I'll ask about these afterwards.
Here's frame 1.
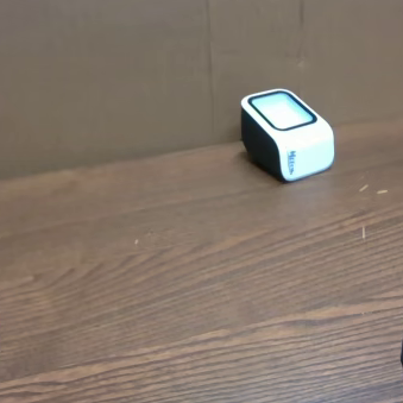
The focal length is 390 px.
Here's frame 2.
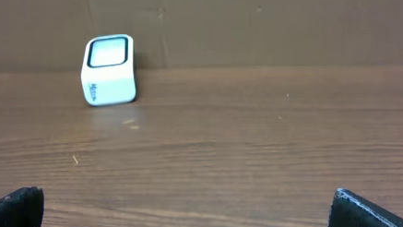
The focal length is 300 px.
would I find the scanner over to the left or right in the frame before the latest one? right
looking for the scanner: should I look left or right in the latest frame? left
